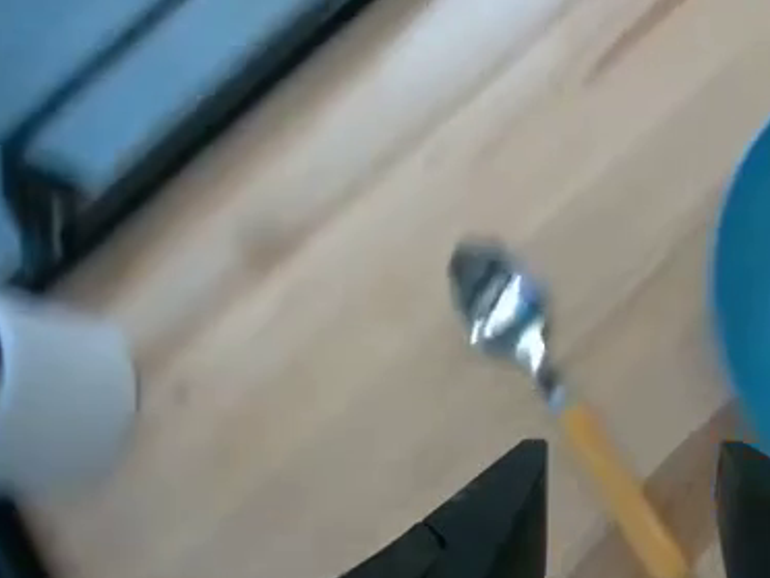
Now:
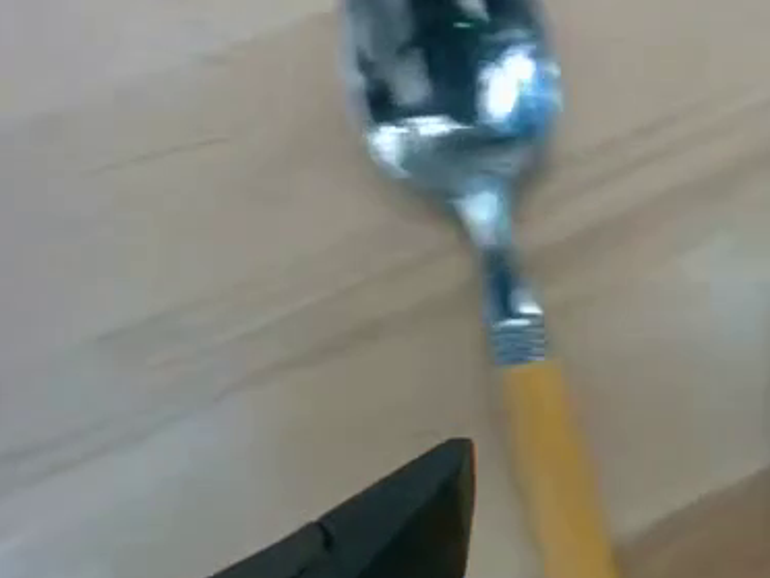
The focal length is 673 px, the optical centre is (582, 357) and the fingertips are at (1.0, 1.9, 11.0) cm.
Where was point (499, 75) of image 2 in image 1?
[511, 292]
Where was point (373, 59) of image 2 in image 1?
[464, 298]
